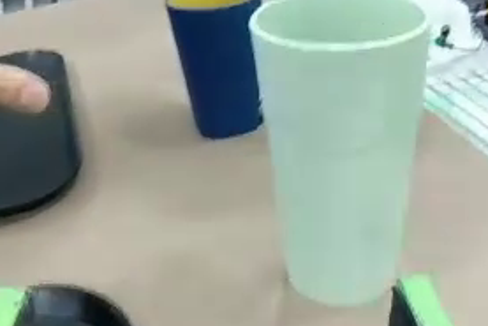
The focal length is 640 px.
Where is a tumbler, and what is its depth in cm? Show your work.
Pixel: (342, 147)
Edge pixels: (272, 156), (416, 135)
Size in the image = √((416 − 272)² + (156 − 135)²) = 146 px
Real size ≈ 7.3 cm
Depth = focal length × real size ÷ size in the image = 640 × 7.3 ÷ 146 = 32.0 cm
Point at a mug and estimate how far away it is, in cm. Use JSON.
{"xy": [215, 57], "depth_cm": 49.8}
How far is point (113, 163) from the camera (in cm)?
52.0
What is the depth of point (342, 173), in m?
0.300
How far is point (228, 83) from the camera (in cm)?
51.2
